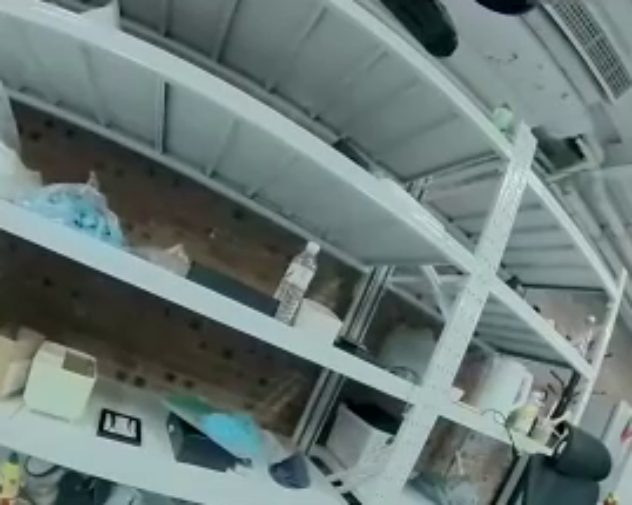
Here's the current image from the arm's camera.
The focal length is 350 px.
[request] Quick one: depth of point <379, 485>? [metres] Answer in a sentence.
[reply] Point <379, 485> is at a depth of 0.84 m.
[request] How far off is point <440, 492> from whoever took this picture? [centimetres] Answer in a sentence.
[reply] Point <440, 492> sits 112 cm from the camera.
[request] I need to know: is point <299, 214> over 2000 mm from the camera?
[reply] no
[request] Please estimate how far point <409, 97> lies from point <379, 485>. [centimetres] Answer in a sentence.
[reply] Point <409, 97> and point <379, 485> sit about 116 cm from each other.
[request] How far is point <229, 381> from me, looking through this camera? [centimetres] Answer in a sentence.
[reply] Seen from the camera, point <229, 381> lies at a depth of 129 cm.
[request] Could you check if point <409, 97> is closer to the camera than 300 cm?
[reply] yes
